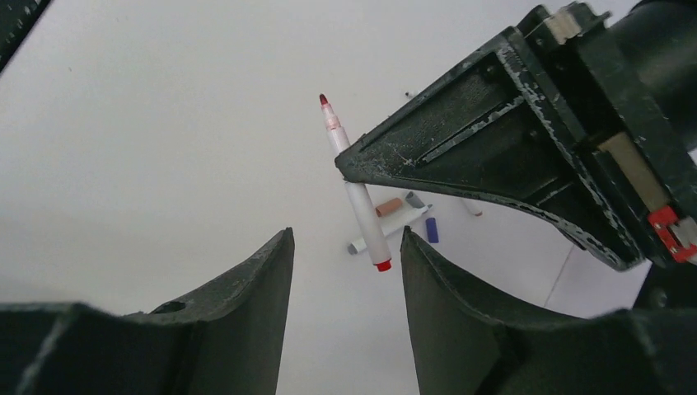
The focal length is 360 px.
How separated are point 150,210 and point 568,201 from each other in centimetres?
29.8

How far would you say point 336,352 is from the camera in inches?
15.99

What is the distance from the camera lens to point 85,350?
3.6cm

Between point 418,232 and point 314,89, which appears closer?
point 314,89

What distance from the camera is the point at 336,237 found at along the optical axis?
15.01 inches

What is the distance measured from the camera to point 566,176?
13.2cm

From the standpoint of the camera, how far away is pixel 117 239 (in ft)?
0.949

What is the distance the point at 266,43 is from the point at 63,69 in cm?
15.3

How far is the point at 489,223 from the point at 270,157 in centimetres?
31.6

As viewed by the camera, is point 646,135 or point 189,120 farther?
point 189,120

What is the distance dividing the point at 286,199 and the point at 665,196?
0.286 metres

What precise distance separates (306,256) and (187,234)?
117 millimetres

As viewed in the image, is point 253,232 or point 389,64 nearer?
point 253,232

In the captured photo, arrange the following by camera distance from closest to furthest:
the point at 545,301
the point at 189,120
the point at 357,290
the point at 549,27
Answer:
1. the point at 549,27
2. the point at 189,120
3. the point at 357,290
4. the point at 545,301

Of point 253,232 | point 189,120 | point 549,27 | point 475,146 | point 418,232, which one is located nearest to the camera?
point 549,27

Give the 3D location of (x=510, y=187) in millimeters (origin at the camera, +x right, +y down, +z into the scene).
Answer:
(64, -4, 139)

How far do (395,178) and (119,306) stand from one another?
27.7 centimetres

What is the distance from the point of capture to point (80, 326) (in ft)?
0.115

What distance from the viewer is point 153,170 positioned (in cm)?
29.3

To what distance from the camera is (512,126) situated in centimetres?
13.3

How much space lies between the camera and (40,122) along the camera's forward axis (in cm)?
25.6

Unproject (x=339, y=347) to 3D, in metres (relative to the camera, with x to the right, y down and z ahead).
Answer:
(-0.010, 0.172, 0.407)

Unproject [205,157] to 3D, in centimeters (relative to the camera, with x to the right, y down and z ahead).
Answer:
(-12.4, -3.4, 30.9)
